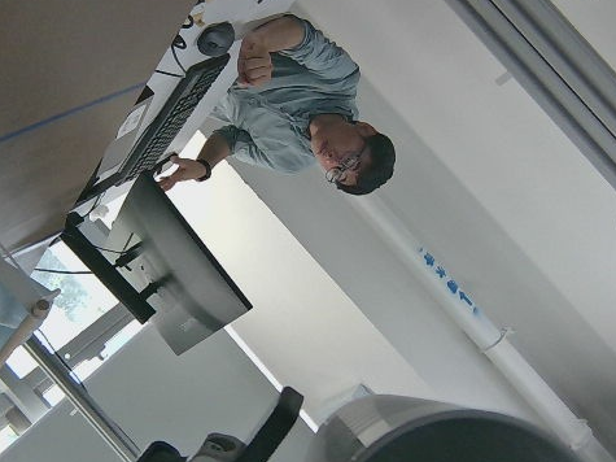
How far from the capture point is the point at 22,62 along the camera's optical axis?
0.542 metres

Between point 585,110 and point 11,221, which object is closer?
point 585,110

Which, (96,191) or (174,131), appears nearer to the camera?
(96,191)

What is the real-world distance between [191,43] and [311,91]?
58.6 centimetres

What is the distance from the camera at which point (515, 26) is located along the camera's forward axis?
554 millimetres

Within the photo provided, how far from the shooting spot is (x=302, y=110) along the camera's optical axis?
170.1 centimetres

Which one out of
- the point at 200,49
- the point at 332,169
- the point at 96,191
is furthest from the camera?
the point at 332,169

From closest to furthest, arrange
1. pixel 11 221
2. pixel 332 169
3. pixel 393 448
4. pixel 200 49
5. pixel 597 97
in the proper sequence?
pixel 393 448 < pixel 597 97 < pixel 11 221 < pixel 200 49 < pixel 332 169

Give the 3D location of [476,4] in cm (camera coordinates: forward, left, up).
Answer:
(55.8, -15.3, 20.7)

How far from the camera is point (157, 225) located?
112.1cm

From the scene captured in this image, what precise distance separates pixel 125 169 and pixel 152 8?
866 millimetres

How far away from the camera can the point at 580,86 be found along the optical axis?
55.1 centimetres

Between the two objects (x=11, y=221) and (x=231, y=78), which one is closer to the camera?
(x=11, y=221)

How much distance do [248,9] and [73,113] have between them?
606 millimetres

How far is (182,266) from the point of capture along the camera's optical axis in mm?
1140

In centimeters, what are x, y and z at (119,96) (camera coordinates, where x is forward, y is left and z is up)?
(78.8, 25.1, 17.9)

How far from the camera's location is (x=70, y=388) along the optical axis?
1296mm

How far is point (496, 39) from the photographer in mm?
565

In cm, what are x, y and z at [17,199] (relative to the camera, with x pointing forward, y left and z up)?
(81.2, 40.2, 4.4)

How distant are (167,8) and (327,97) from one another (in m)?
1.027

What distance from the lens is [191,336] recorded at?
1307 millimetres

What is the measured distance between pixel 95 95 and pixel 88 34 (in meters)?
0.144

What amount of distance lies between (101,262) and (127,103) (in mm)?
497
